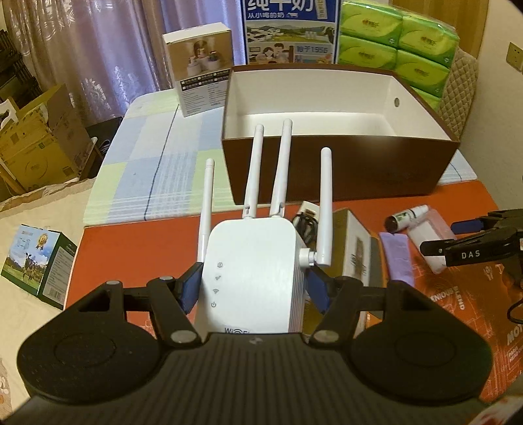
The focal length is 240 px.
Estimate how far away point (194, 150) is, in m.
0.440
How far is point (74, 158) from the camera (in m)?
0.886
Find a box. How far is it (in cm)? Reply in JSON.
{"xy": [198, 52], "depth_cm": 40.8}
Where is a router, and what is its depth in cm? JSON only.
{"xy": [257, 262], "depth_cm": 12.3}
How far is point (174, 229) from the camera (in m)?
0.341
